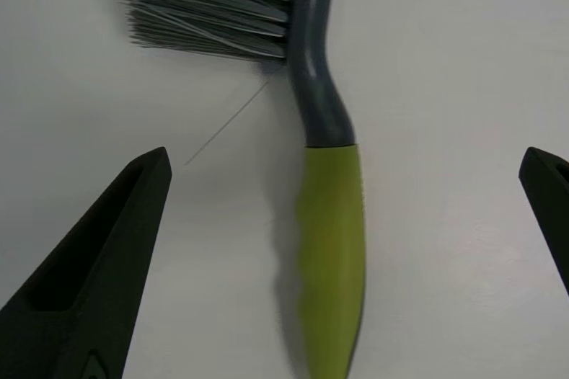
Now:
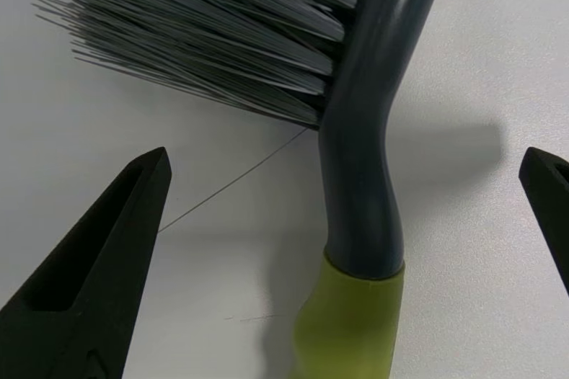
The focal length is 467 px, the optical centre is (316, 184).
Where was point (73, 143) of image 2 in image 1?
[118, 111]
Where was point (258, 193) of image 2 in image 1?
[253, 125]
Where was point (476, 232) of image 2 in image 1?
[409, 128]
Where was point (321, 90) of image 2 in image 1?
[282, 33]
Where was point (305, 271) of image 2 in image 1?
[295, 178]
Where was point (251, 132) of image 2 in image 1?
[241, 83]
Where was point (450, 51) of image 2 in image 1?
[362, 8]
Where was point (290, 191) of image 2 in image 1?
[274, 120]
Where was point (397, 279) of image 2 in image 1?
[356, 145]
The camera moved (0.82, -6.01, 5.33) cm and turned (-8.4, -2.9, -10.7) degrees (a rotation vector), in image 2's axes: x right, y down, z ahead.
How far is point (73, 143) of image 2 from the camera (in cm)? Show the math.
Match in image 1: (118, 111)
Lens distortion: small
Corrected for the turn = (118, 111) rotated by (8.4, 2.9, 10.7) degrees = (162, 7)
Shift in y = 7 - 143 = -136 px
Pixels from centre = 7 - 184 = -177 px
Depth = (focal length · move down - pixels from centre · move ahead) / shift = (467 · (-6.01) - (-177) · 5.33) / (-136) = (-2806.67 - (-943.41)) / (-136) = -1863.26 / (-136) = 13.7 cm
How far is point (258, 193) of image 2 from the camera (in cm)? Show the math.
Match in image 1: (253, 125)
Lens distortion: small
Corrected for the turn = (253, 125) rotated by (8.4, 2.9, 10.7) degrees = (294, 46)
Shift in y = 46 - 193 = -147 px
Pixels from centre = 46 - 184 = -138 px
Depth = (focal length · move down - pixels from centre · move ahead) / shift = (467 · (-6.01) - (-138) · 5.33) / (-147) = (-2806.67 - (-735.54)) / (-147) = -2071.13 / (-147) = 14.1 cm
